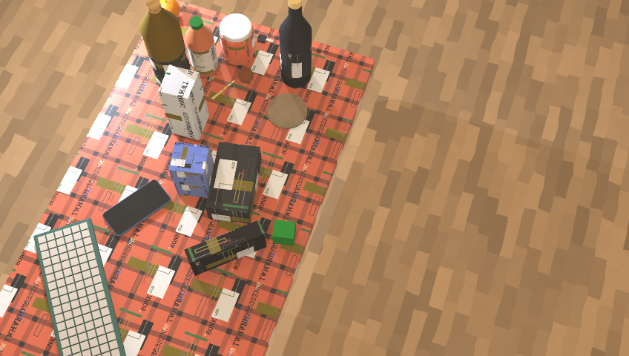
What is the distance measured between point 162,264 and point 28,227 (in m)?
1.062

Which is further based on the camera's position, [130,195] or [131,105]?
[131,105]

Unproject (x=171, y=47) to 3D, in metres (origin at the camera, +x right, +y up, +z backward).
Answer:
(-0.320, 0.292, -1.624)

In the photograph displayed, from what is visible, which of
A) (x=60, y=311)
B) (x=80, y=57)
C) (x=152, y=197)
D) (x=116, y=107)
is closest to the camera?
(x=60, y=311)

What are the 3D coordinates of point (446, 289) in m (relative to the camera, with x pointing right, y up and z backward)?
(0.439, -0.370, -2.400)

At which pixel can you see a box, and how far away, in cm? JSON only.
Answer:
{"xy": [184, 101], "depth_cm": 159.6}

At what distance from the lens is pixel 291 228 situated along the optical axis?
161.2cm

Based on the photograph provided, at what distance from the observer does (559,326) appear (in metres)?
2.353

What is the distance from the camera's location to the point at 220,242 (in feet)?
5.094

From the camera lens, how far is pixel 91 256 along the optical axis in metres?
1.608

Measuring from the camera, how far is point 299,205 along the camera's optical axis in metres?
1.685

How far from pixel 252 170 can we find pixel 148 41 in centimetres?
36.7

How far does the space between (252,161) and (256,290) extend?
0.958 feet

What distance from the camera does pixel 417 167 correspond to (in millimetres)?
2589

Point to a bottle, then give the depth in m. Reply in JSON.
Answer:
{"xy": [295, 47], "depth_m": 1.661}

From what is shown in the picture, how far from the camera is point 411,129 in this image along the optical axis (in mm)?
2654

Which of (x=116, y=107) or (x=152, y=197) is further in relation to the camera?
(x=116, y=107)

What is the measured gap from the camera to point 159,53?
5.346ft

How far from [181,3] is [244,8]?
97.3cm
